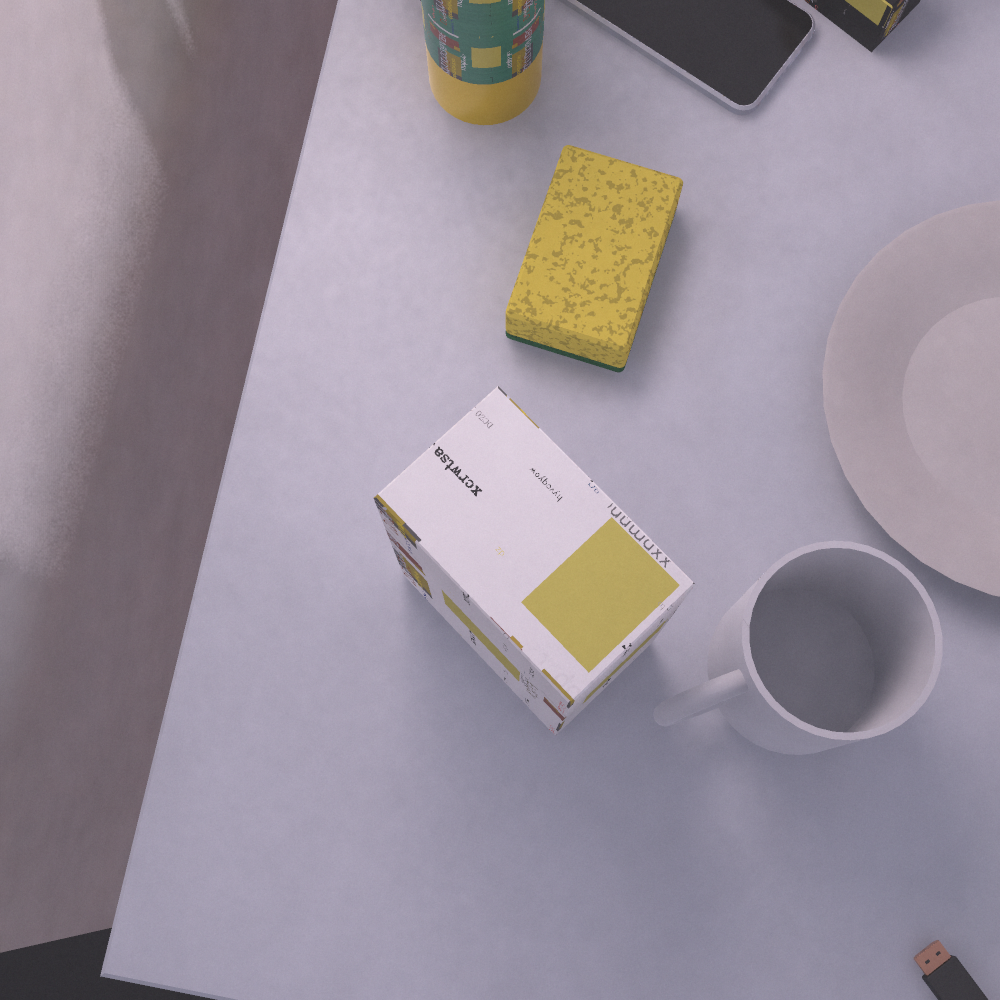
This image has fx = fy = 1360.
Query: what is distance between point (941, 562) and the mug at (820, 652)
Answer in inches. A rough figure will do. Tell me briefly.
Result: Around 3 inches, point to point.
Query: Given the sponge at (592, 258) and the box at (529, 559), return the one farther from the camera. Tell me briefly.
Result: The sponge lies farther out.
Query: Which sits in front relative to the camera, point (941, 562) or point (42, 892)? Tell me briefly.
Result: That would be point (941, 562).
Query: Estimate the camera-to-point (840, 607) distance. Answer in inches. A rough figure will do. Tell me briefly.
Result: Its depth is about 26 inches.
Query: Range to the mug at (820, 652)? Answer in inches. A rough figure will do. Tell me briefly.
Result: About 25 inches.
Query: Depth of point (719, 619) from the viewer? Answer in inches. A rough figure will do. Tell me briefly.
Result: Approximately 26 inches.
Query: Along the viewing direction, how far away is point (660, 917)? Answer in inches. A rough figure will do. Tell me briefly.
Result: About 25 inches.
